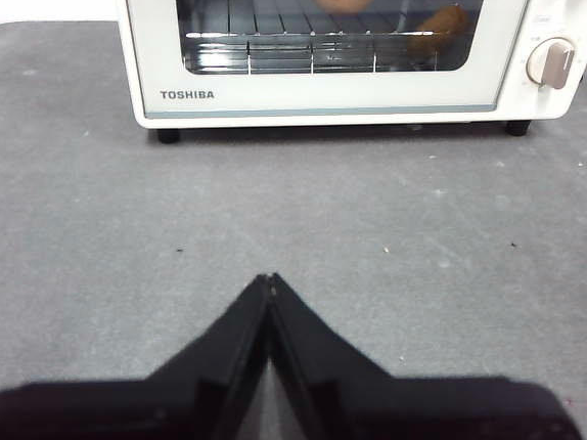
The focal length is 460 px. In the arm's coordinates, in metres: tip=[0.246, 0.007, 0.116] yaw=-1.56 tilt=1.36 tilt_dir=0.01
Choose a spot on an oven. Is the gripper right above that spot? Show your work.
Oven: pixel (331, 97)
Where the gripper would land: below the image
Offset right in the image ≈ 0.053 m
Offset up in the image ≈ 0.278 m
Image right, in the arm's axes = (cos(yaw), sin(yaw)) = (cos(-1.56), sin(-1.56)) = (0.011, -1.000)
Image up, in the arm's axes = (-sin(yaw), cos(yaw)) = (1.000, 0.011)
Move = offset right · image right + offset up · image up = 0.053 · (0.011, -1.000) + 0.278 · (1.000, 0.011) = (0.279, -0.050) m
New position = tip + move = (0.246, 0.007) + (0.279, -0.050) = (0.525, -0.043) m
Distance to move = √(0.279² + (-0.050)²) = 0.283 m
Lined up (within 0.02 m)? 0.283 ≥ 0.02, so no
